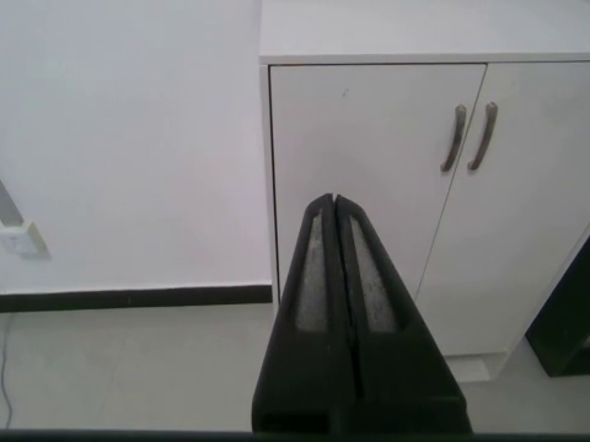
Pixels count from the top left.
Find the real distance, not the image one, between the spot at x=181, y=258 and the handles at pixel x=486, y=140. 63.5 centimetres.
Find the real distance, not the image one, between the cabinet at pixel x=376, y=160 and the spot at x=145, y=198. 47.8 centimetres.
Find the real distance, not the image one, between the spot at x=532, y=33 and the spot at x=491, y=403. 69.4 centimetres.
